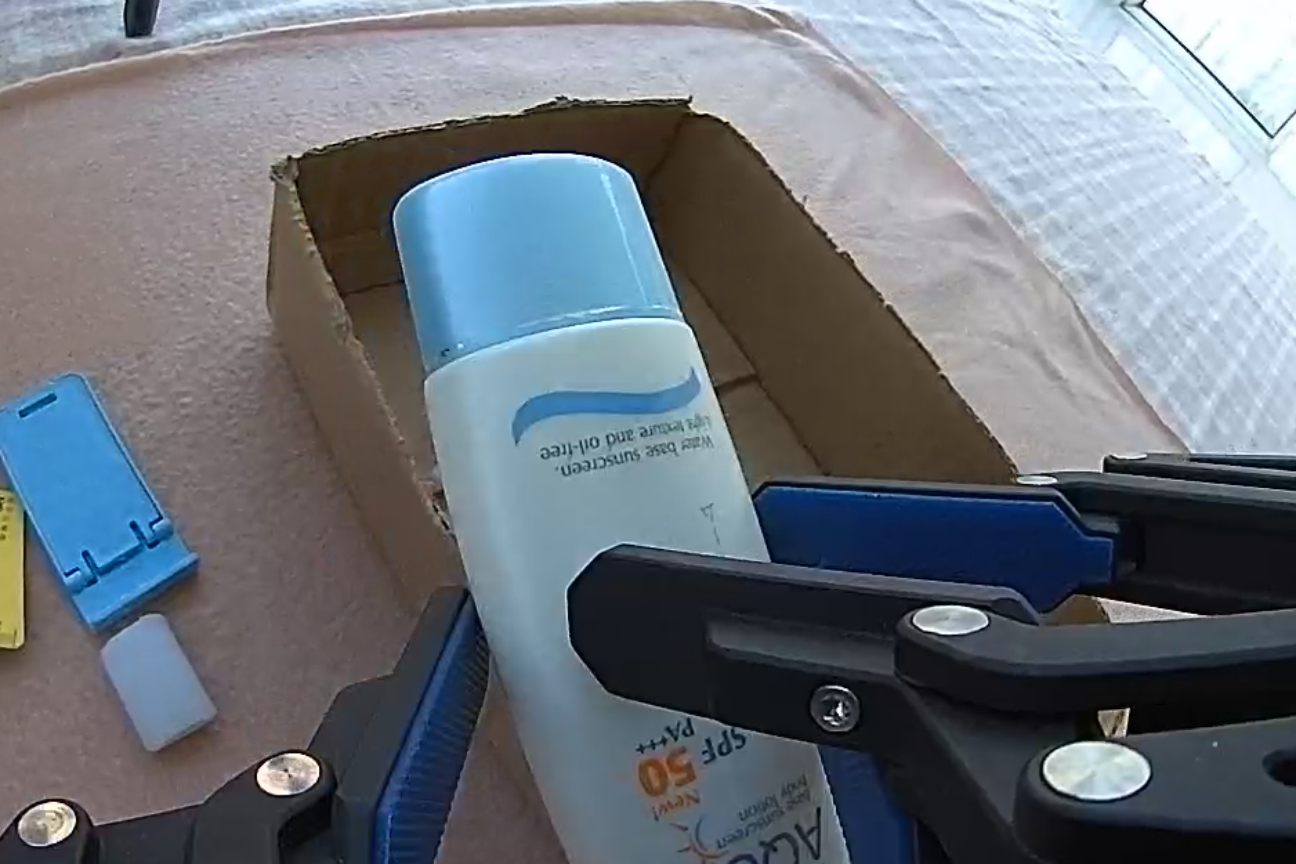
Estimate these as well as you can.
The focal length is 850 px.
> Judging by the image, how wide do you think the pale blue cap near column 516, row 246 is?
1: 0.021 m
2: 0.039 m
2: 0.039 m
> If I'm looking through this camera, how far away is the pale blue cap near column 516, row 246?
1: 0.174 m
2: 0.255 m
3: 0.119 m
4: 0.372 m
3: 0.119 m
